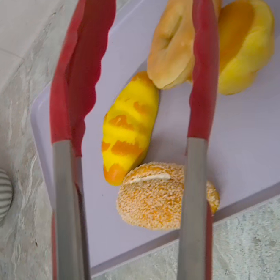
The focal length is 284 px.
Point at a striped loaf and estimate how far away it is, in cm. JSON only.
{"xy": [130, 125], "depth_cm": 31.3}
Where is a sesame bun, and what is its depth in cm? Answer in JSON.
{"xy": [162, 197], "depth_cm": 26.1}
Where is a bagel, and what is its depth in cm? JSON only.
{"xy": [173, 32], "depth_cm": 27.9}
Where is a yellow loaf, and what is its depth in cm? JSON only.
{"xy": [246, 46], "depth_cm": 21.8}
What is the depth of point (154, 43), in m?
0.293
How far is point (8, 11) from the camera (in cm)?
46.0
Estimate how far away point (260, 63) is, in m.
0.231
